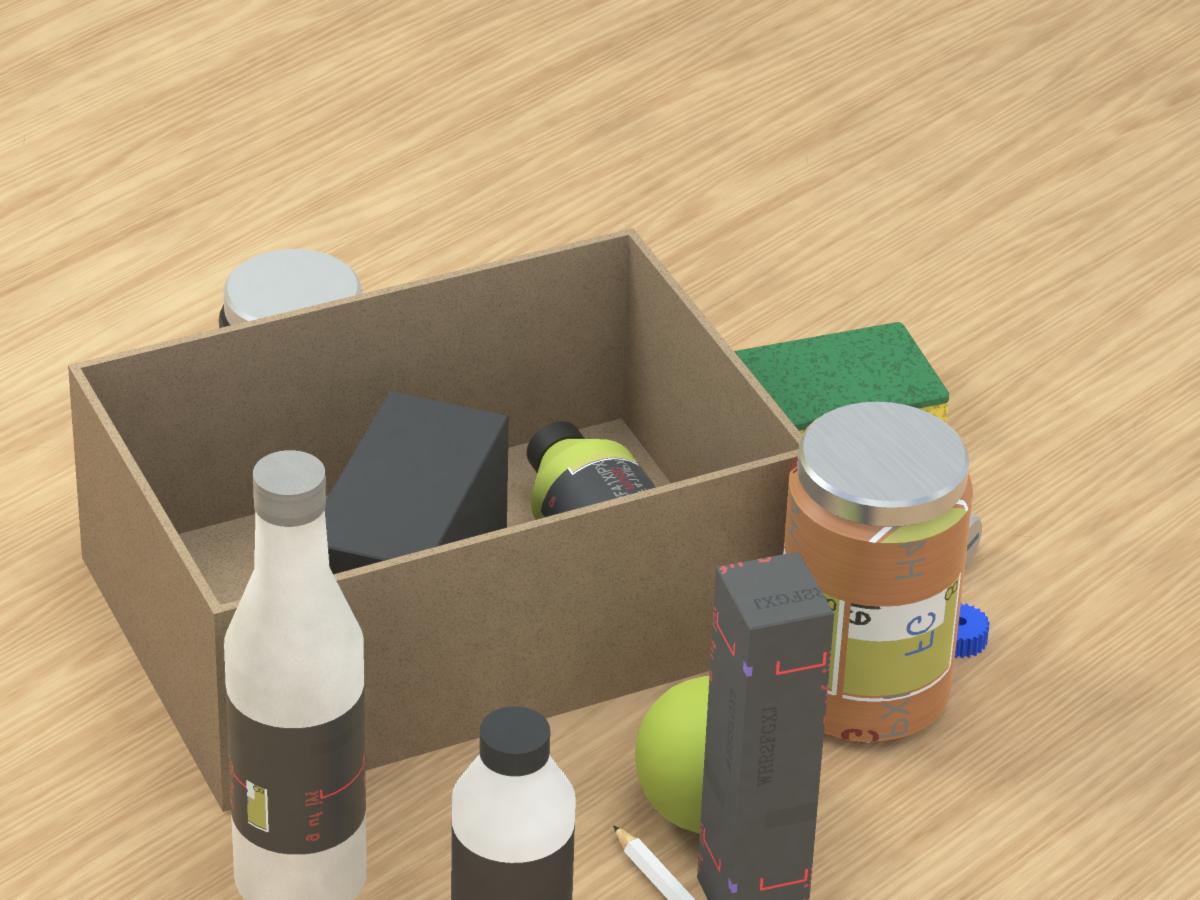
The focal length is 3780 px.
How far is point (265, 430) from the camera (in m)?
1.885
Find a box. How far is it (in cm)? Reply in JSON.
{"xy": [764, 730], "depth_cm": 161.3}
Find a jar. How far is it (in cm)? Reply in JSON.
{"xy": [884, 560], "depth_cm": 171.9}
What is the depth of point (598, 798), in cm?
176.0
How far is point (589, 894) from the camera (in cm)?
171.0
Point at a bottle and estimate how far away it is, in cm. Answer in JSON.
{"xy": [295, 702], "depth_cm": 161.3}
